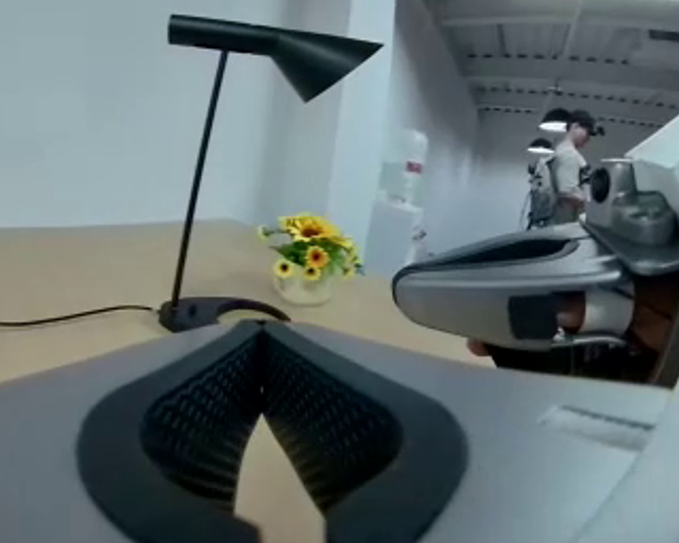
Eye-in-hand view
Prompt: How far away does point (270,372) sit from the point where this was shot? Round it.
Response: The z-distance from the camera to point (270,372) is 10 centimetres.

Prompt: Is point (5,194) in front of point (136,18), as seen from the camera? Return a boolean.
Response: True

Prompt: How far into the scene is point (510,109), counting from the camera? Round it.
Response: The distance from the camera to point (510,109) is 432 centimetres.

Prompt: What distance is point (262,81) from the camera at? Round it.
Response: The image puts point (262,81) at a depth of 106 centimetres.

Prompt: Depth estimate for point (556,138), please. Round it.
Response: The z-distance from the camera to point (556,138) is 451 centimetres.

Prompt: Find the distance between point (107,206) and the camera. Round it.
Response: Point (107,206) has a depth from the camera of 73 centimetres.

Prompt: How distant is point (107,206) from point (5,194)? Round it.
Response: The distance of point (5,194) from point (107,206) is about 28 centimetres.

